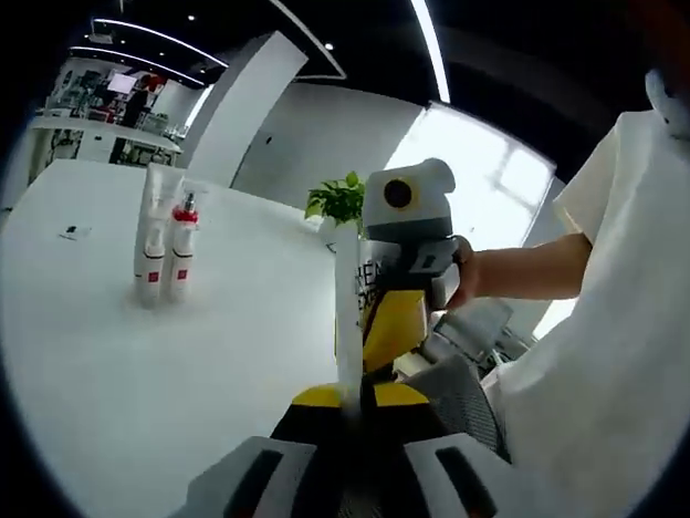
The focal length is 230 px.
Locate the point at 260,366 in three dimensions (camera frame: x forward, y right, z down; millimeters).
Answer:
(276, -116, 143)

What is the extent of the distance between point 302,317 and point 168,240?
290mm

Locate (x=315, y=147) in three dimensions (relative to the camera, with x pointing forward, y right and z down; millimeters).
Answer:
(2888, -405, -1500)

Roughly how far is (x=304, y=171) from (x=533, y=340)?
345.1 cm

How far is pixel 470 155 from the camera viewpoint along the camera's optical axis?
2.19m

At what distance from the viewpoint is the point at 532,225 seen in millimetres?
1892

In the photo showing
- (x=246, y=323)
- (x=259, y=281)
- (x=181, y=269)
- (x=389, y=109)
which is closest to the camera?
(x=181, y=269)

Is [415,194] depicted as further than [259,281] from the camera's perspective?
No

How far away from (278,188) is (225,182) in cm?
76.5

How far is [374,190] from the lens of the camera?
18.7 cm

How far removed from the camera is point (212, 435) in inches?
5.94

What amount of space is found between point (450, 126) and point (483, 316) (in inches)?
86.00

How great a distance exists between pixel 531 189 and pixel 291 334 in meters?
2.81

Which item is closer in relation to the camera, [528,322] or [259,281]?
[259,281]

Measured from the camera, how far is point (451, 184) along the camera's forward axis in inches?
7.40

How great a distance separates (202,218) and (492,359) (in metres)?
1.78

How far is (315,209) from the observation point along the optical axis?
1.27m

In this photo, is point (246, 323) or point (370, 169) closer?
point (246, 323)

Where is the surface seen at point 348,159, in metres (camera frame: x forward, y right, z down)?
(2.719, 0.038, -1.228)

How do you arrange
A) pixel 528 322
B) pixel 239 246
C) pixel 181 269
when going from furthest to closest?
pixel 528 322 → pixel 239 246 → pixel 181 269

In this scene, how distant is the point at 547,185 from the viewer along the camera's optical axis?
181.1 centimetres

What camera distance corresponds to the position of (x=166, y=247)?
252 millimetres

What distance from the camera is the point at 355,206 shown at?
1.12 m
